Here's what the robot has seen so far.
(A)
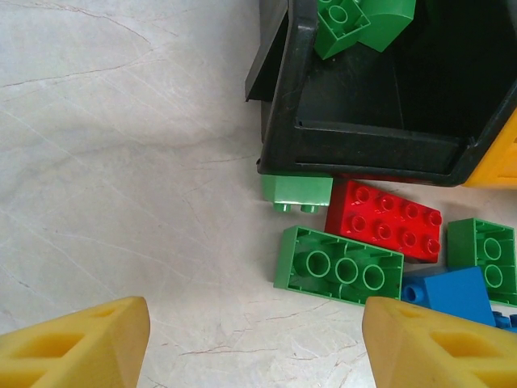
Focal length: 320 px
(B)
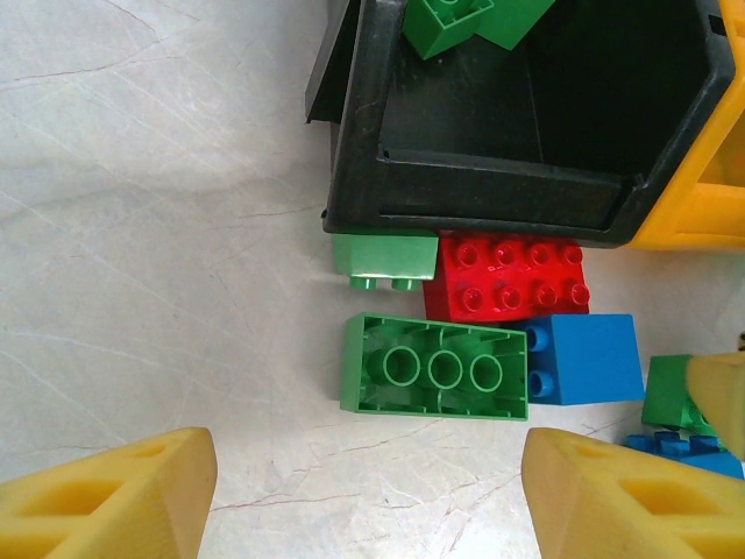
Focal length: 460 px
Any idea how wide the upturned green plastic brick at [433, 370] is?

Roughly 32 mm

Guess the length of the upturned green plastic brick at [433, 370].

Roughly 64 mm

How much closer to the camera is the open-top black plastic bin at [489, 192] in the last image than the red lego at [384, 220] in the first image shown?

29 mm

